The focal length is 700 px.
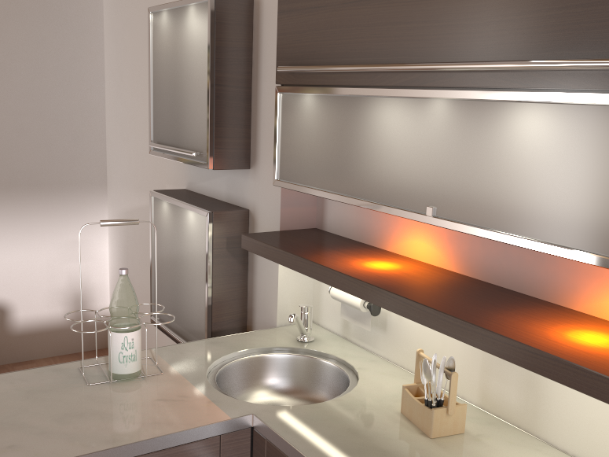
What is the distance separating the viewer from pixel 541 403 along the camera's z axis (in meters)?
1.70

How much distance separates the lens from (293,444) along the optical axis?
65.2 inches

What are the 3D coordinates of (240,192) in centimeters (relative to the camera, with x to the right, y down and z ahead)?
(-24, -14, 267)

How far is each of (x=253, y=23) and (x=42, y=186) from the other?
2.39 meters

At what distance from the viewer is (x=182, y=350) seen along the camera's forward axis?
7.36 ft

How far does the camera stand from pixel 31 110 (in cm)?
424

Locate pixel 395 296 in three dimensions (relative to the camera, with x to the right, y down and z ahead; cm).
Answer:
(22, 17, 169)

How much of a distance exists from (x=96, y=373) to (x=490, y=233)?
1.24 meters

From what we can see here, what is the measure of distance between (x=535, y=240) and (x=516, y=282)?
46 centimetres

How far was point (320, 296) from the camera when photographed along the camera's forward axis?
2520 millimetres

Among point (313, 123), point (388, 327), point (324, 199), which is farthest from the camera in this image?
point (324, 199)

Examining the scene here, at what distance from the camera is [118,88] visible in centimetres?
423

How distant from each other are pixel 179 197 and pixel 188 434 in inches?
52.3

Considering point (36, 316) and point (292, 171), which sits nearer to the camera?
point (292, 171)

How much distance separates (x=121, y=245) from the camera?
14.4 feet

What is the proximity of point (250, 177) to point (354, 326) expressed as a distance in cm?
68

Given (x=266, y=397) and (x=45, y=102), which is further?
(x=45, y=102)

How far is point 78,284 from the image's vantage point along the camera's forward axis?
15.0ft

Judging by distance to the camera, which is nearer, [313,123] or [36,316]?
[313,123]

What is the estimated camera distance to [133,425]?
1.72 m

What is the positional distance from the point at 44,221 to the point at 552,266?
11.5 ft

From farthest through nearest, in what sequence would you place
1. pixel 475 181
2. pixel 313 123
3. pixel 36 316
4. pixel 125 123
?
pixel 36 316 > pixel 125 123 > pixel 313 123 > pixel 475 181

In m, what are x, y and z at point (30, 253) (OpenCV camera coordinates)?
(-1.70, 0.16, 4.37)
